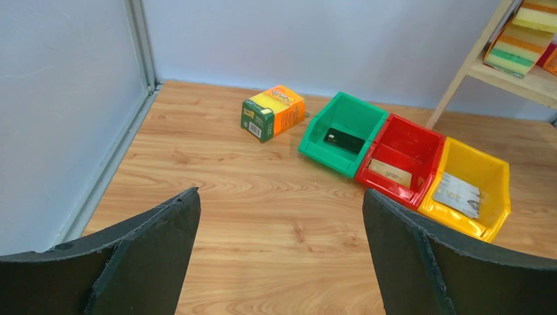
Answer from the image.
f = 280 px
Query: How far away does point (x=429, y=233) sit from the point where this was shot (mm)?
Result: In camera coordinates, point (x=429, y=233) has a depth of 89 millimeters.
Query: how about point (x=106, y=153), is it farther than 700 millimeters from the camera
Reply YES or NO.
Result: NO
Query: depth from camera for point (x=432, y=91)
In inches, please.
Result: The camera is separated from point (x=432, y=91) by 31.0 inches.
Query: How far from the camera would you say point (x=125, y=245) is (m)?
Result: The depth of point (x=125, y=245) is 0.077 meters.
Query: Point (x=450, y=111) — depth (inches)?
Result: The distance from the camera to point (x=450, y=111) is 31.6 inches.
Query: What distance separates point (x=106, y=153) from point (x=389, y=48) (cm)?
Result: Point (x=389, y=48) lies at a distance from point (x=106, y=153) of about 67.7 centimeters.
